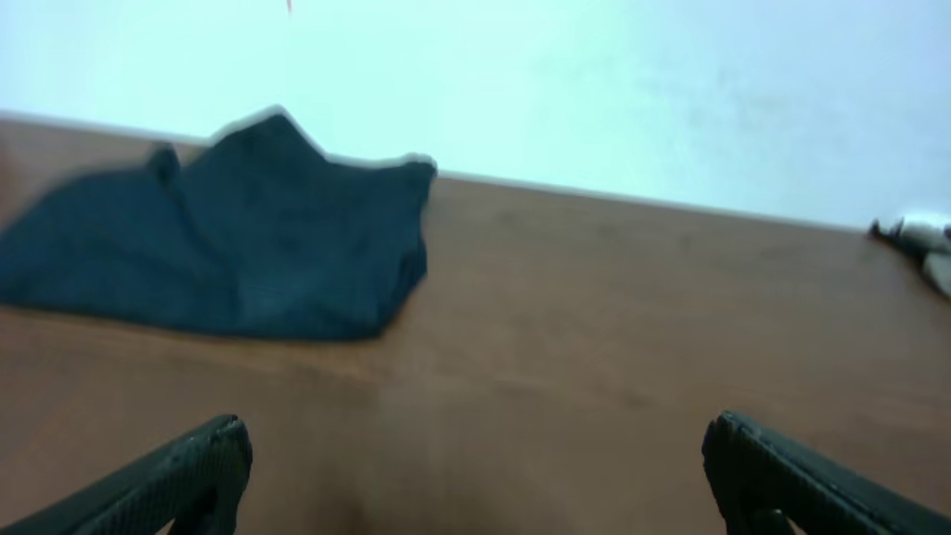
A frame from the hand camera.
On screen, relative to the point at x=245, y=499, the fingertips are higher.
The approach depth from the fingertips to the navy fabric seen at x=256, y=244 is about 25.5 cm.
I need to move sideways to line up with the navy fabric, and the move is 16.4 cm left.
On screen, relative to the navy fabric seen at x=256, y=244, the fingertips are lower.
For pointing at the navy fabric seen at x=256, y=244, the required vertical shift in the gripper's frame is down.
